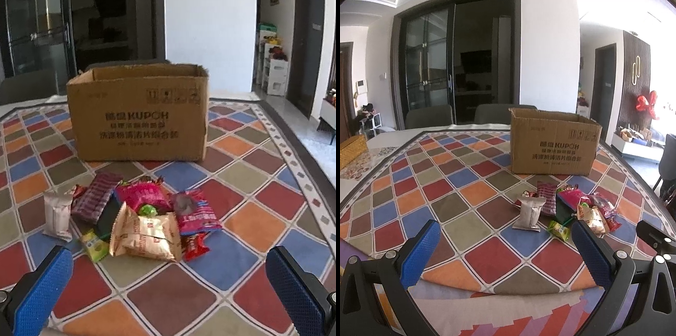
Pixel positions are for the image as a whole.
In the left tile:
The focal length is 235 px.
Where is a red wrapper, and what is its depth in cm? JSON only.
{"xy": [195, 245], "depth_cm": 24.9}
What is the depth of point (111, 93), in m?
0.338
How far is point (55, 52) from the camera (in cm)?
152.2
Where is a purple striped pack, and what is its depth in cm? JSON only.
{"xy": [94, 196], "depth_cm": 31.0}
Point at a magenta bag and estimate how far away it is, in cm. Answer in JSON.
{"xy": [140, 195], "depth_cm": 29.5}
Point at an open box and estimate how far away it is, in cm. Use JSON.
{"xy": [138, 117], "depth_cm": 36.1}
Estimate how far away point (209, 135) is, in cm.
50.1
